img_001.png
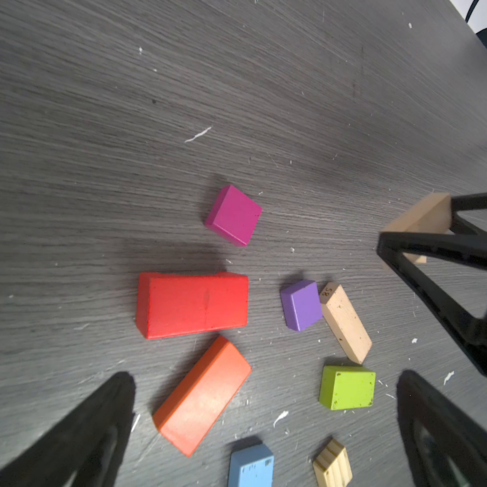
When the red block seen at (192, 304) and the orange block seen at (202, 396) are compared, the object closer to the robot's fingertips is the red block.
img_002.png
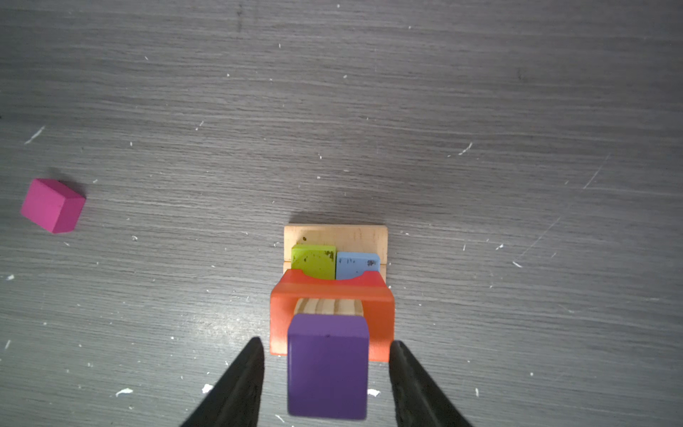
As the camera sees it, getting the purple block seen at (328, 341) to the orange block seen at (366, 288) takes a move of 0.020 meters right, 0.007 meters up and 0.037 meters forward.
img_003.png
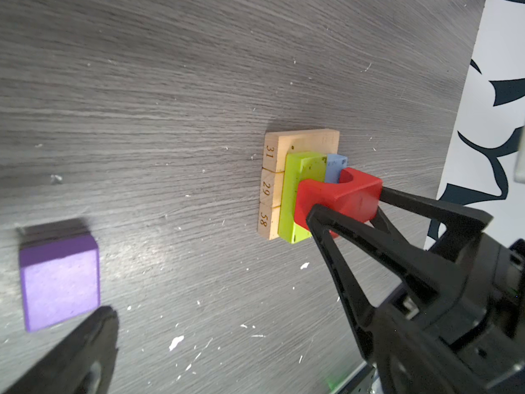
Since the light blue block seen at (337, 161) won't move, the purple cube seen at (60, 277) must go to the right in the image to meet it.
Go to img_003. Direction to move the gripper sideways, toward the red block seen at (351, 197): right.
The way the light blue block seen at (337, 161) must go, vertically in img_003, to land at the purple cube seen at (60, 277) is down.
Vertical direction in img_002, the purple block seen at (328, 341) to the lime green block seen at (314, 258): up.
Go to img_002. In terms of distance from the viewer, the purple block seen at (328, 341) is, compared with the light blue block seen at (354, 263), closer.
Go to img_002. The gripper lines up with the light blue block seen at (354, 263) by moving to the right.
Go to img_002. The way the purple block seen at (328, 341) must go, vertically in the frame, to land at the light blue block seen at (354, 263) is up.
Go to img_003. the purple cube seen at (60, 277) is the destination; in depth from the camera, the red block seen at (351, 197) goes closer
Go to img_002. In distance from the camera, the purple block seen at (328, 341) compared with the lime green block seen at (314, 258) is closer.
